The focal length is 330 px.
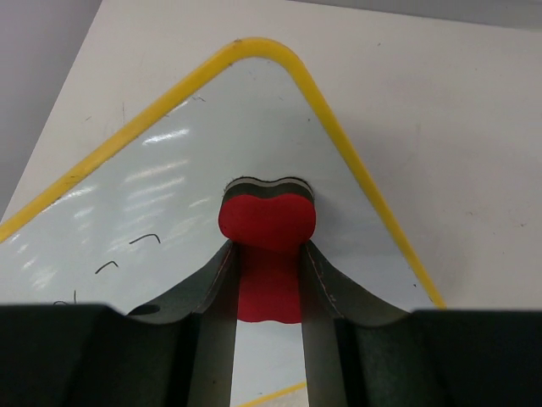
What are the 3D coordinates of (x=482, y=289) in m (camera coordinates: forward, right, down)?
(0.224, 0.144, 0.056)

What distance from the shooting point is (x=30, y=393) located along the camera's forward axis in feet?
0.098

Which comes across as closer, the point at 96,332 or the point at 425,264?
the point at 96,332

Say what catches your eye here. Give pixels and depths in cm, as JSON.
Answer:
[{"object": "red eraser", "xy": [267, 220], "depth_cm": 13.1}]

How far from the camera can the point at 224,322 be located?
0.092 meters

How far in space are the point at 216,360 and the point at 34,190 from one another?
564 mm

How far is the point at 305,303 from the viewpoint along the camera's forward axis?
0.361 feet

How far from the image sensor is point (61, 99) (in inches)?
20.82

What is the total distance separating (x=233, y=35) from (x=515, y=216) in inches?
13.18

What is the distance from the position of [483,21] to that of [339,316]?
0.989 feet

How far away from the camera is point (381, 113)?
0.281 m

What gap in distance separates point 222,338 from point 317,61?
299 mm

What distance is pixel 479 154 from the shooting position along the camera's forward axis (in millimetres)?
241

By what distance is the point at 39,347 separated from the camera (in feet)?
0.105

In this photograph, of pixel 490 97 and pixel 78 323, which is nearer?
pixel 78 323

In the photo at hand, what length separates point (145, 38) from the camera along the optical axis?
0.459 metres

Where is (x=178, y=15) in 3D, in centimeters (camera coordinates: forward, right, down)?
(43.5, -12.5, -25.5)

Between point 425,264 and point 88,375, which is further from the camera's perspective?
point 425,264
